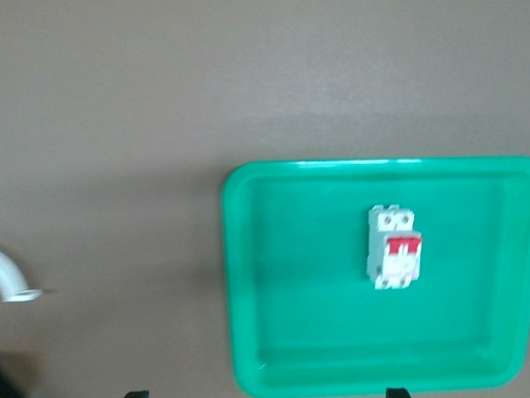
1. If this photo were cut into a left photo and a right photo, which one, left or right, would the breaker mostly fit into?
right
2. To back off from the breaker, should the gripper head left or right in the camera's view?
left
